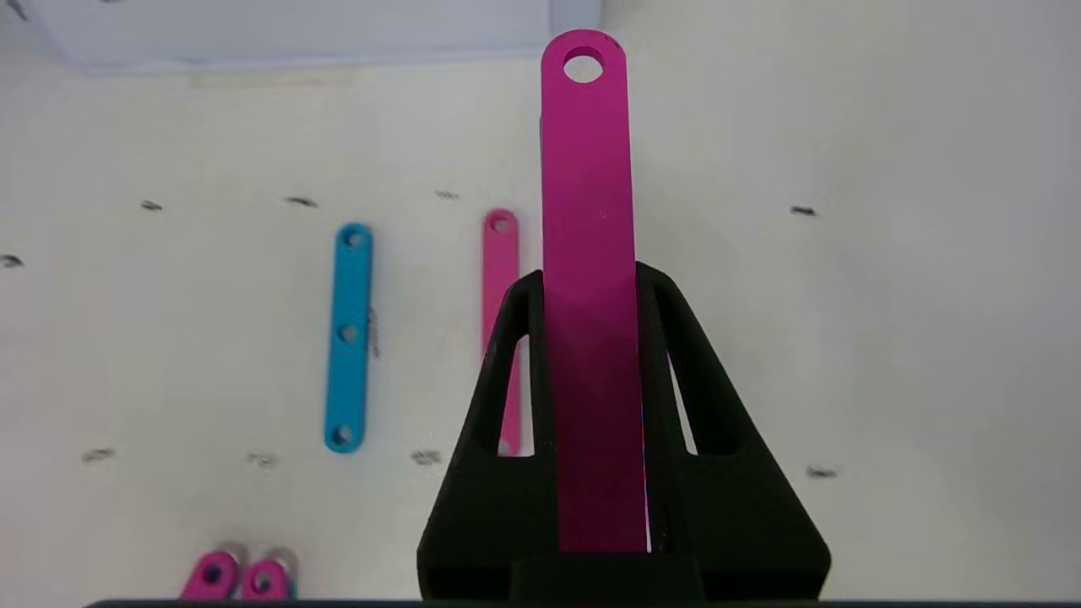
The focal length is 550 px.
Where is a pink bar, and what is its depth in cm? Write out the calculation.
Location: (588, 252)
Endpoints: (544, 295), (637, 290)
Size in pixels = √((637 − 544)² + (295 − 290)²) = 93 px
Physical size ≈ 2.1 cm
Depth = focal length × physical size / size in pixels = 550 × 2.1 / 93 = 12.4 cm
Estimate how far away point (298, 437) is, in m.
0.270
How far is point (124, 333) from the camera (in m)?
0.293
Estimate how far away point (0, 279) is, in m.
0.308
